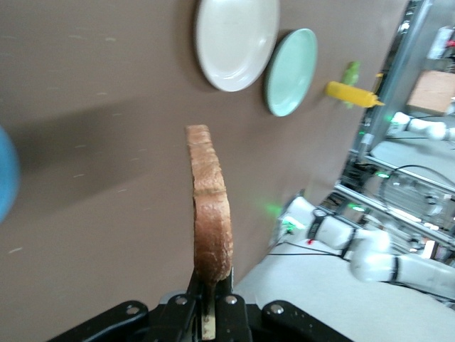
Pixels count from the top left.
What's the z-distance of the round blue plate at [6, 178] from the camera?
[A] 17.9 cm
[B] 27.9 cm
B
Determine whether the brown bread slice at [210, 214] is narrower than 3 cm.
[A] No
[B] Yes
B
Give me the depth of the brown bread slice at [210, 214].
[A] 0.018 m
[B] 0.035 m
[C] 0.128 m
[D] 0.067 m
C
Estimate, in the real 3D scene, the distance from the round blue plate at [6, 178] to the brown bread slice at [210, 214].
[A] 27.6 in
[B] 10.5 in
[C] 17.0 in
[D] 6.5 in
B
